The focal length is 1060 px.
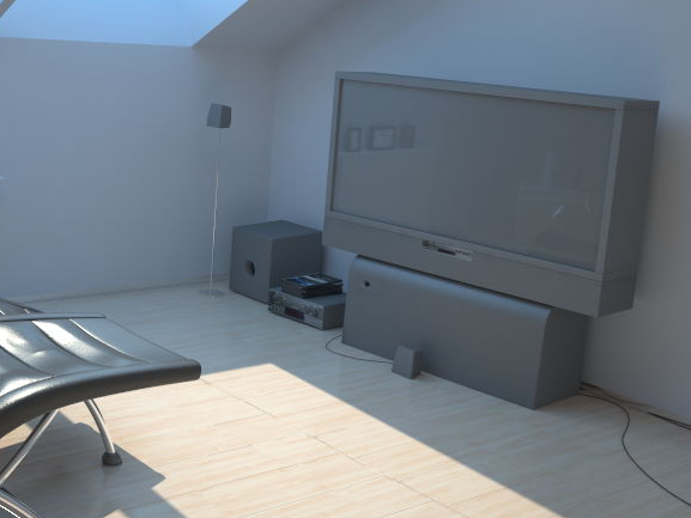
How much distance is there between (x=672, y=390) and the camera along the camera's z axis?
4.98 m

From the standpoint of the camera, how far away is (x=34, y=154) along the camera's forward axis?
231 inches

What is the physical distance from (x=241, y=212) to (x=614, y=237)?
9.50 ft

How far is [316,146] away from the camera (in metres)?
6.67

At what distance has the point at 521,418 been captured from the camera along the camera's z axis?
4.86 meters

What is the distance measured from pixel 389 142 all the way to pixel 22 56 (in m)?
2.07

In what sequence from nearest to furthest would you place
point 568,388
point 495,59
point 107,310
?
point 568,388, point 495,59, point 107,310

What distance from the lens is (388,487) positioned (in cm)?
399

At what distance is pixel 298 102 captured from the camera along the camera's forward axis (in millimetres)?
6759

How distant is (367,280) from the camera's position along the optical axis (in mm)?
5615

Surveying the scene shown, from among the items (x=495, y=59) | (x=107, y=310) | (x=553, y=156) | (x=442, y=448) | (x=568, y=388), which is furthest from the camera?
(x=107, y=310)

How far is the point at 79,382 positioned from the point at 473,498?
70.4 inches

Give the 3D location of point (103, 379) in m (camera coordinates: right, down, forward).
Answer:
(-0.64, 0.32, 2.77)

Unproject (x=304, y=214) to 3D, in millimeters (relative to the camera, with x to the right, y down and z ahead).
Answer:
(-263, -285, 6805)

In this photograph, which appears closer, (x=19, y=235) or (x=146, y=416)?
(x=146, y=416)

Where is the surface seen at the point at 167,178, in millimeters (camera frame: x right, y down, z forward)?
(-1102, -495, 6490)

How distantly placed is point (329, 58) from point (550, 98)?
2054mm

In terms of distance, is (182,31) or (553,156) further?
(182,31)

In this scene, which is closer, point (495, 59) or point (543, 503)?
point (543, 503)

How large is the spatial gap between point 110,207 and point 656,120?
124 inches

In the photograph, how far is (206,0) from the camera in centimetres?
625

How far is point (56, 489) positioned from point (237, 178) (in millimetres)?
3437

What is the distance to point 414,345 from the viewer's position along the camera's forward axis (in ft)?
17.8
